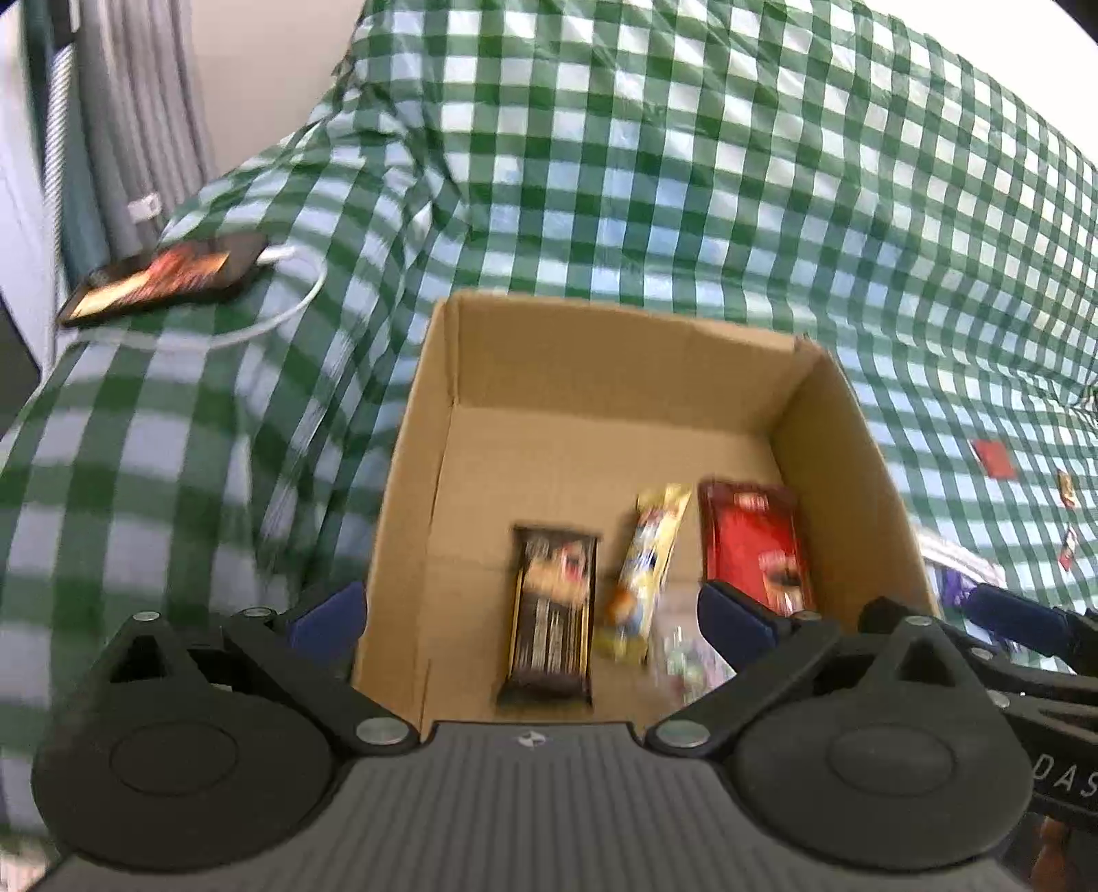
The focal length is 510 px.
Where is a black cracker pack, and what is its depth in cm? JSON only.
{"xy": [553, 611], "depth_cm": 27.9}
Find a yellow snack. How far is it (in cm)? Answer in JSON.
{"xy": [646, 563], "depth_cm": 29.6}
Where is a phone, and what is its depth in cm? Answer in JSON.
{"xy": [162, 285], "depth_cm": 24.2}
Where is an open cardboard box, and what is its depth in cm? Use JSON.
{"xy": [618, 357], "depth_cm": 35.2}
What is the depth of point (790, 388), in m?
0.36
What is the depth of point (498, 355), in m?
0.35
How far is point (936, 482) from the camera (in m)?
0.42
